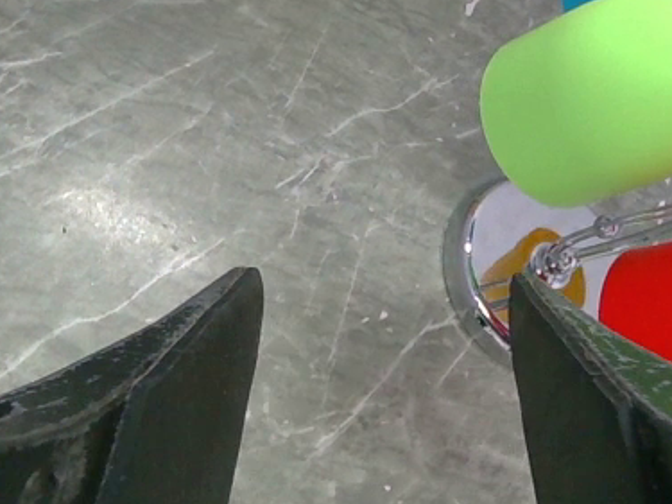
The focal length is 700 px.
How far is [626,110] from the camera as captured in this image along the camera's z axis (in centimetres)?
23.9

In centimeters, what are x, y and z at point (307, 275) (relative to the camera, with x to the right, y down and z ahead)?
(-1.7, 1.4, 43.7)

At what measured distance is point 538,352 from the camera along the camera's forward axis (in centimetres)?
12.1

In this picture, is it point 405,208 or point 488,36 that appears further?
point 488,36

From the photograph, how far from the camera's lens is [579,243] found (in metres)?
0.46

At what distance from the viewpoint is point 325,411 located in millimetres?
415

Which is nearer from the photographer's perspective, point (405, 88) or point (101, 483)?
point (101, 483)

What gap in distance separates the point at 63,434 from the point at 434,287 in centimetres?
40.6

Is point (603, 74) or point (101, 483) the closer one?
point (101, 483)

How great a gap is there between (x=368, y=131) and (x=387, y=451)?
0.21 meters

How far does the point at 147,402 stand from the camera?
9.2cm

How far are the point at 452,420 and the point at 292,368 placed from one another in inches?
4.23

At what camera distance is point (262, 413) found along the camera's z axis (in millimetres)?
402

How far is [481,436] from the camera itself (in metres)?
0.44

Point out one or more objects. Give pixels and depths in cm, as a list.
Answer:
- green bowl (644,88): 23.2 cm

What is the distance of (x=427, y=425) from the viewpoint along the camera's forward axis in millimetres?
434

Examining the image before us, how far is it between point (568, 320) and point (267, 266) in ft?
1.06

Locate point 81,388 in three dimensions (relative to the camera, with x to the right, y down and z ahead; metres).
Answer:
(-0.031, 0.016, 0.089)
